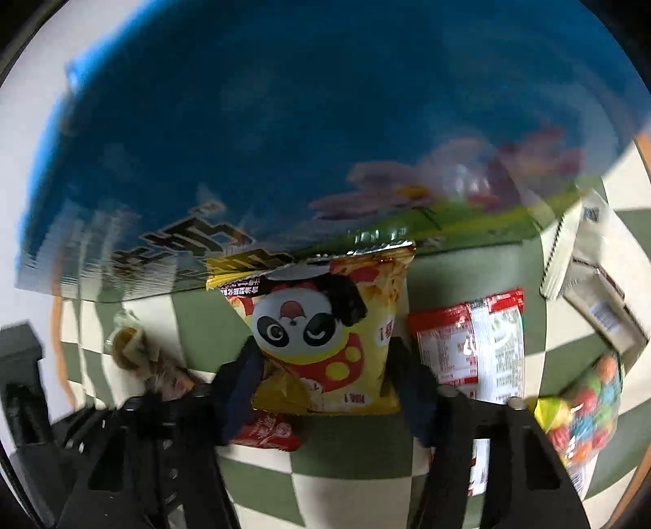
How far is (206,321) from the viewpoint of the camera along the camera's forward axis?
14.0 cm

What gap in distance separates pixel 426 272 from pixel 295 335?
0.204 ft

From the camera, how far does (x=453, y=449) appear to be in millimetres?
48

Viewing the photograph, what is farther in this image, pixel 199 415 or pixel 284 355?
pixel 284 355

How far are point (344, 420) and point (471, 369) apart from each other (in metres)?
0.066

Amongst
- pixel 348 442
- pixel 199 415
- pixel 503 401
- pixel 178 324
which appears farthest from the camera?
pixel 178 324

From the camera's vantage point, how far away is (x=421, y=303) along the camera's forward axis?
0.346ft

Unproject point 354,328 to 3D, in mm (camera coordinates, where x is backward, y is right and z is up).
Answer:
(-86, 11, -19)

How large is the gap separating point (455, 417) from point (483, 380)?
0.148ft

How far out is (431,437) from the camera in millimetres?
65

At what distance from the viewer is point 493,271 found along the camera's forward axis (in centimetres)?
9.3

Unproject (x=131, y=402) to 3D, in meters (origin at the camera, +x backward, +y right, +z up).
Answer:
(-0.066, -0.073, -0.049)

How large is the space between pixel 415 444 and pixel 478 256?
0.096 metres

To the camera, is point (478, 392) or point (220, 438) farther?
point (478, 392)

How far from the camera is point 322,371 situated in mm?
92

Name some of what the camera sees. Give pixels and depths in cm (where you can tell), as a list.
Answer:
- box (285, 143)
- small red packet (269, 433): 11.3 cm
- yellow panda bag (326, 338): 8.8 cm

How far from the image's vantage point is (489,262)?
0.308ft

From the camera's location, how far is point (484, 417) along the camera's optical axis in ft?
0.201
